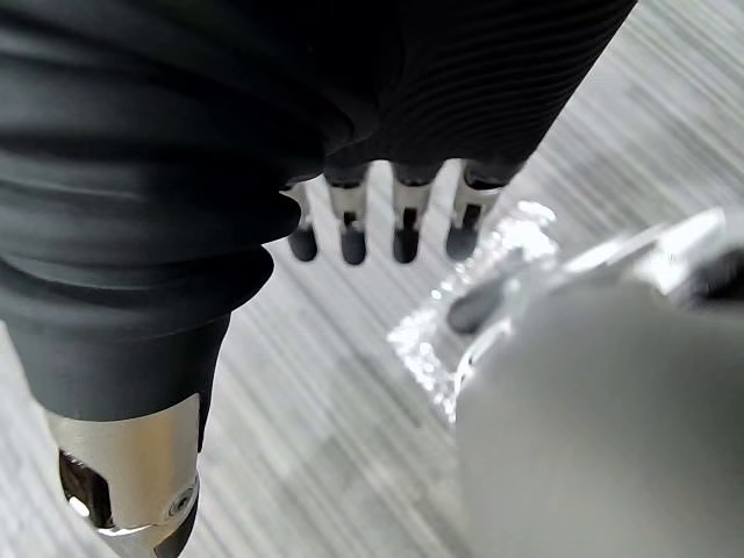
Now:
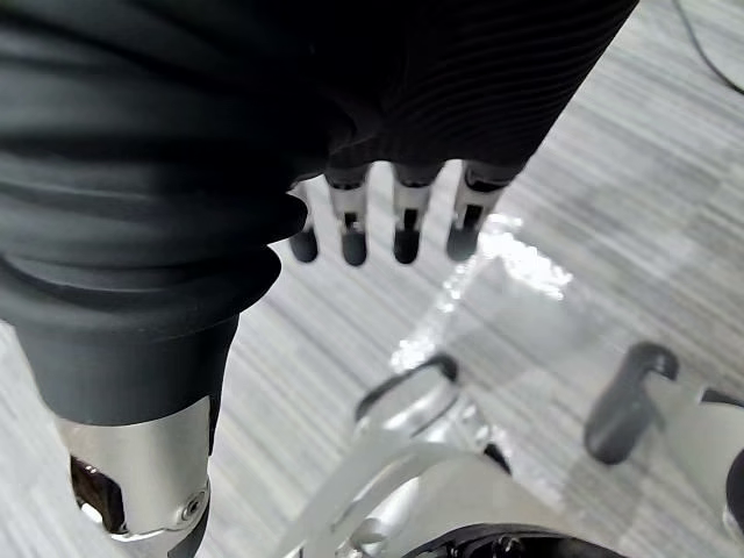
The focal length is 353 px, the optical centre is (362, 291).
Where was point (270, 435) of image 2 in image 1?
[262, 387]
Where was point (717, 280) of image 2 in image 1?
hidden
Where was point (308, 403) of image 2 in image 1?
[303, 364]
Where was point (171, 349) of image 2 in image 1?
on the gripper
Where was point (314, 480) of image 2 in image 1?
[300, 435]
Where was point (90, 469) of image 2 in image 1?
on the gripper
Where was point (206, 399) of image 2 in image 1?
on the gripper
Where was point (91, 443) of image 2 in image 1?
on the gripper
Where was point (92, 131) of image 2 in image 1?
on the gripper
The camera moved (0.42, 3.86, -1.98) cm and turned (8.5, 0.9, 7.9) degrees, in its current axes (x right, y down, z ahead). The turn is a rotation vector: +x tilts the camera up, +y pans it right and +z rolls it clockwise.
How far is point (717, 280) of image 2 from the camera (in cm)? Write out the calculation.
Same point in image 1: hidden, so can't triangulate
Estimated depth ≈ 49.5 cm
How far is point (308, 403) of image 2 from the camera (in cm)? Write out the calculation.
Same point in image 1: (303, 364)
Lens distortion: small
Corrected for the turn = (303, 364) rotated by (-8.5, -0.9, -7.9) degrees = (309, 429)
Disparity in y = 429 - 403 = 26 px
Pixels from centre = 429 - 291 = 138 px
Depth = (focal length × move down - pixels from centre × move ahead) / disparity = (353 × 3.86 - 138 × (-1.98)) / 26 = (1362.58 - (-273.24)) / 26 = 1635.82 / 26 = 62.9 cm
